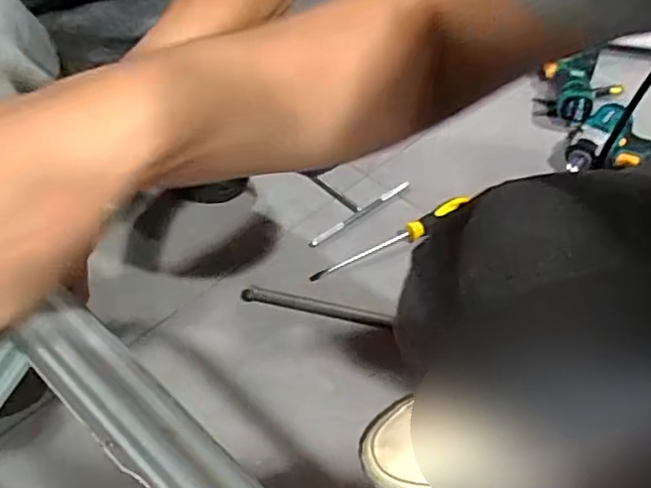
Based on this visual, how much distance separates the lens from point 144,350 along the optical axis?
0.704m

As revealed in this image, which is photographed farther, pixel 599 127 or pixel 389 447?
pixel 599 127

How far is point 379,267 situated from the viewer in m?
0.803

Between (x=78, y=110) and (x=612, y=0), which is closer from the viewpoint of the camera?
(x=78, y=110)

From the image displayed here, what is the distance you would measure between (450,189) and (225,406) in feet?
1.594

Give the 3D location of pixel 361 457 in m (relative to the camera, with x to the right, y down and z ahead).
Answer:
(0.036, 0.214, 0.624)

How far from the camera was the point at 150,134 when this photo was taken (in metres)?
0.193

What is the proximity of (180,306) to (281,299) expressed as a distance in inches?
4.77

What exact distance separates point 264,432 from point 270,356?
0.294 feet

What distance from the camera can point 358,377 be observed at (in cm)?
69.6

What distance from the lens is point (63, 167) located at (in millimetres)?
175

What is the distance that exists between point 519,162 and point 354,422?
50.0cm

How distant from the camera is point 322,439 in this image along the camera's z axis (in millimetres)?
662

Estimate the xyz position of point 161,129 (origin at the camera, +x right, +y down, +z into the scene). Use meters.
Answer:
(-0.052, -0.036, 0.197)

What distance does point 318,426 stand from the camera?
66.8cm

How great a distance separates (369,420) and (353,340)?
0.316 feet

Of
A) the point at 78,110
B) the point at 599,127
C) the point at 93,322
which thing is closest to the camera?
the point at 78,110

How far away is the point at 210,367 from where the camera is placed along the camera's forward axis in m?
0.696

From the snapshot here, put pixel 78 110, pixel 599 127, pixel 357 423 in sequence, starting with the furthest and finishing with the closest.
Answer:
1. pixel 599 127
2. pixel 357 423
3. pixel 78 110

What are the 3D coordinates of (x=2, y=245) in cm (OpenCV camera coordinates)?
(-8.5, 0.0, 16.4)

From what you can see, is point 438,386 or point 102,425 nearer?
point 102,425

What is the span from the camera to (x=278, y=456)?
63.7 cm

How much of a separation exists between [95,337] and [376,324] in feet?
1.575
